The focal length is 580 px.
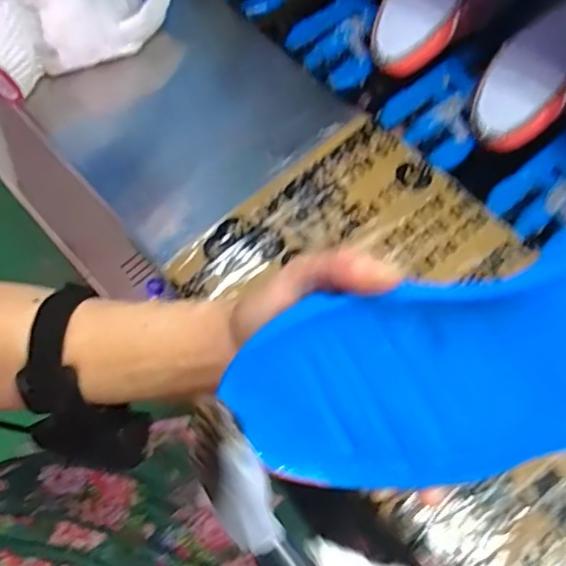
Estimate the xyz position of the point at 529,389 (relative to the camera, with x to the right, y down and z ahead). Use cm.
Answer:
(10.1, 4.4, 23.3)

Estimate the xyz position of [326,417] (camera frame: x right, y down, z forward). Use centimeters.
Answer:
(2.1, 6.5, 27.6)

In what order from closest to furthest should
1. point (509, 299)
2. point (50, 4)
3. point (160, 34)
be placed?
point (509, 299)
point (50, 4)
point (160, 34)

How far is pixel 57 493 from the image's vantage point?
0.45 metres

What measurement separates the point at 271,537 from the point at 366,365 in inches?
3.59

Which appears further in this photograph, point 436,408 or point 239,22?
point 239,22

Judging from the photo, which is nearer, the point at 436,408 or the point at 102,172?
the point at 436,408

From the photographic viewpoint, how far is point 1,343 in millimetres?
328

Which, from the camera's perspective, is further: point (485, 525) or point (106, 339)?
point (485, 525)

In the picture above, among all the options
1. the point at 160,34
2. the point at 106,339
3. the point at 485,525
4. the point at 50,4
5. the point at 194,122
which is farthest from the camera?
the point at 194,122

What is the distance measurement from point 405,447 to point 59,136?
0.63 metres

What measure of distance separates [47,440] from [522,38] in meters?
0.54

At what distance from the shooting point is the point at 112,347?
317mm

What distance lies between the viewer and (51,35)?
552 mm

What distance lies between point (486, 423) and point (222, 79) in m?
0.60

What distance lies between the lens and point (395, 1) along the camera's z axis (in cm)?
60.8

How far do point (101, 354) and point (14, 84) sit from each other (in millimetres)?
348

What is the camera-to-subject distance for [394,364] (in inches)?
10.06

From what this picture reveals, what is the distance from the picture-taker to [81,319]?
327mm

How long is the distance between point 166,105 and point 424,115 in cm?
33.9

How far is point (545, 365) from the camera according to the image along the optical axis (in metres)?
0.23

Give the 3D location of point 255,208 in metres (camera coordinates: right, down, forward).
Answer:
(-0.024, -0.065, 0.516)

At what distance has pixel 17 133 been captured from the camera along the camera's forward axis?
649 mm
